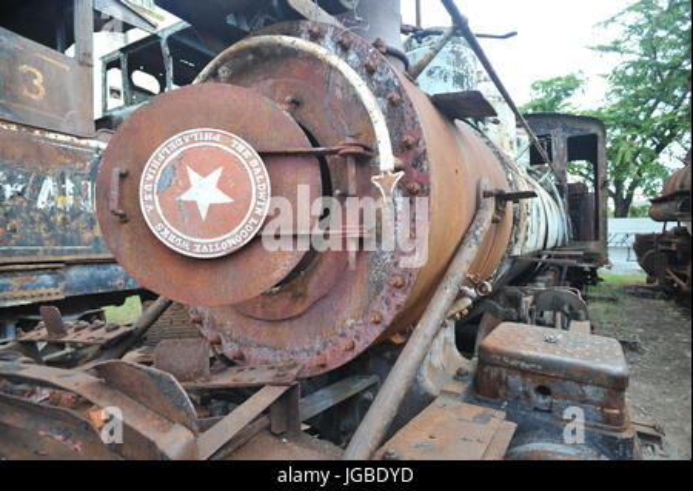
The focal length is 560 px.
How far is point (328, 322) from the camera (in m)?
2.157
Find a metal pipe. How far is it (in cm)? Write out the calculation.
Location: (419, 339)
Edges: (358, 459), (493, 200)
Size in pixels = sqrt((493 - 358)**2 + (459 - 200)**2) = 292 px
Real size ~ 103.8 cm
Depth = focal length * real size / size in pixels = 560 * 103.8 / 292 = 199.1 cm
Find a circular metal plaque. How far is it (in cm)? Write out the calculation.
Location: (205, 193)
Edges: (142, 208), (268, 177)
Size in pixels = sqrt((268 - 142)**2 + (208 - 177)**2) = 130 px
Real size ~ 45.4 cm
Depth = focal length * real size / size in pixels = 560 * 45.4 / 130 = 195.6 cm
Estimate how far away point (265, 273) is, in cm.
196.3
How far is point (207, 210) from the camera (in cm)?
196.7
